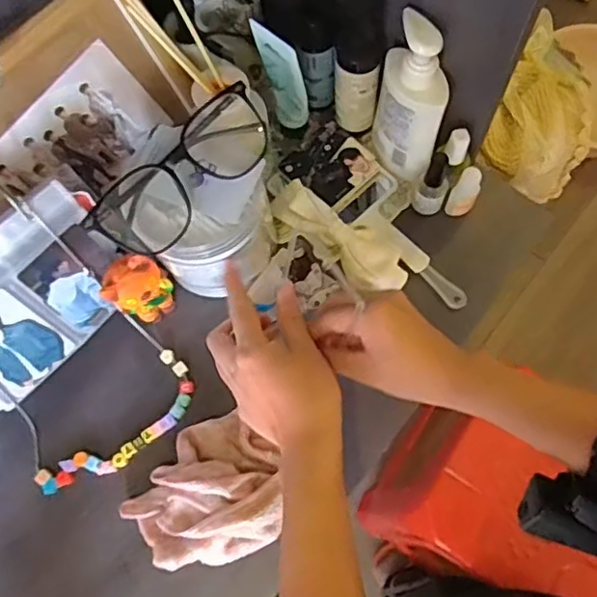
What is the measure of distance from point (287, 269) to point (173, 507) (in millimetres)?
198

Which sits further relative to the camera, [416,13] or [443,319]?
[443,319]

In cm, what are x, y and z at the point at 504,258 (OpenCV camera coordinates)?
(48.5, -9.3, 139.7)

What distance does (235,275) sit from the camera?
1.438 feet

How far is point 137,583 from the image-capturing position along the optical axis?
47.6 centimetres

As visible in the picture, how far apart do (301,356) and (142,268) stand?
0.134 metres

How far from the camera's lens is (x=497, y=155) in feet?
2.949

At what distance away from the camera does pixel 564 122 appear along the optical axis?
95.3cm

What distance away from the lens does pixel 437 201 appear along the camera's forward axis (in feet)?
1.694

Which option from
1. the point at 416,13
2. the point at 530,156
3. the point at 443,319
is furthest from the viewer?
the point at 530,156

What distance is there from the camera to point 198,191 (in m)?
0.430

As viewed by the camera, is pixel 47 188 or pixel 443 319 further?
pixel 443 319

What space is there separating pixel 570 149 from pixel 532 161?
0.123 metres

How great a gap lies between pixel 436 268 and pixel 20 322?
0.324 metres

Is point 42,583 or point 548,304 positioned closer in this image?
point 42,583

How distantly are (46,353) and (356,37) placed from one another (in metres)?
0.336

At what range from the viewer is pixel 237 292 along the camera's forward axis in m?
0.428

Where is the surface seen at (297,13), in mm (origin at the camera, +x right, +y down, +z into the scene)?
(-1, -234, 487)

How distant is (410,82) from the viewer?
17.24 inches

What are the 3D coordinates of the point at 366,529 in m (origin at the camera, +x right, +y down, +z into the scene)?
(0.127, 0.418, 1.145)

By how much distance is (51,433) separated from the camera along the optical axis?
0.506 meters

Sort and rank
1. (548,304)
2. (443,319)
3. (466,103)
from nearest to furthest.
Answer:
(466,103) < (443,319) < (548,304)

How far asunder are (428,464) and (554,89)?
2.182 ft
